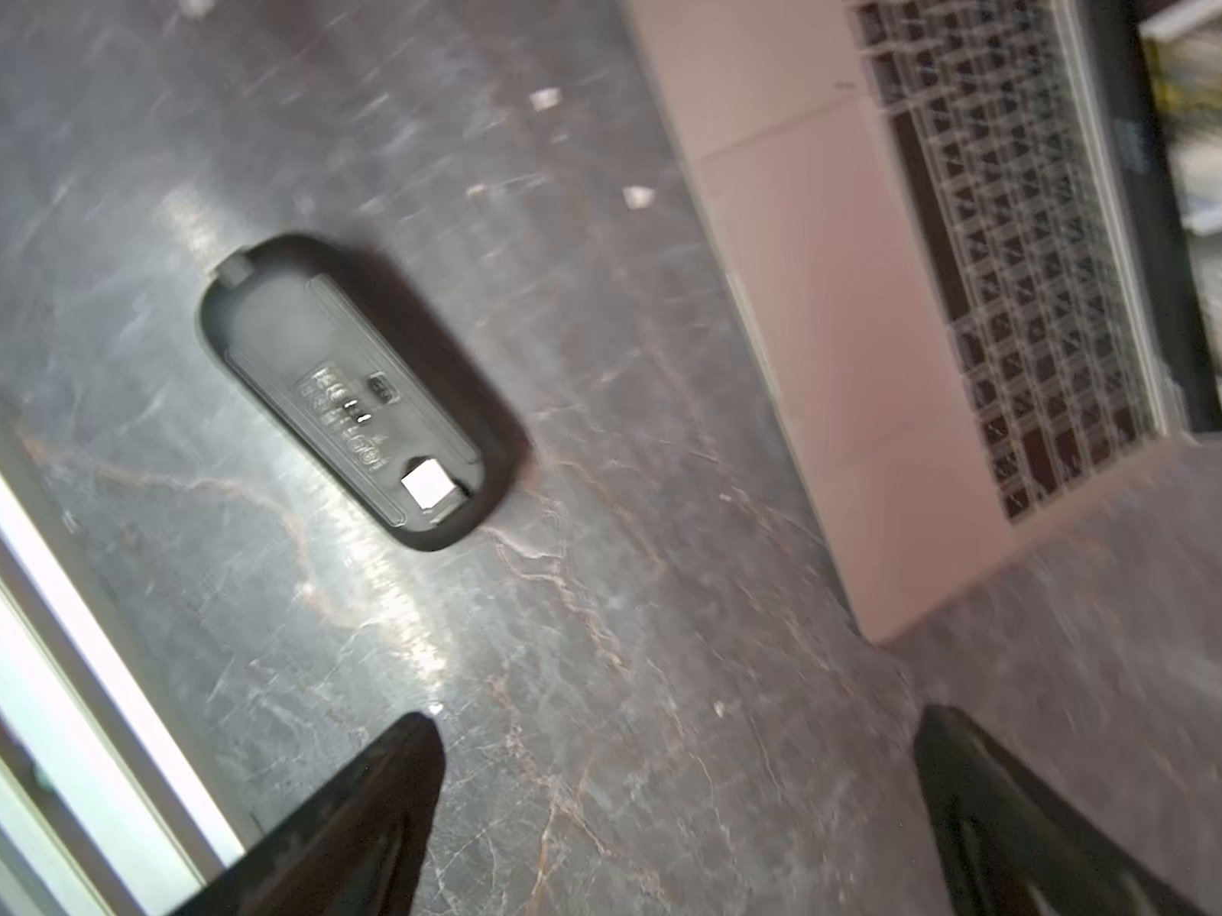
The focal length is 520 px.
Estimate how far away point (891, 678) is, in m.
0.265
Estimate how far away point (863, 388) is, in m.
0.236
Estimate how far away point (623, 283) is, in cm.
21.4
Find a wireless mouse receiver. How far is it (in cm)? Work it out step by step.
Pixel: (364, 393)
Edge pixels: (301, 440), (417, 326)
Size in pixels = sqrt((417 - 301)^2 + (440 - 326)^2) = 163 px
Real size: about 5.2 cm
Depth = focal length * real size / size in pixels = 520 * 5.2 / 163 = 16.6 cm
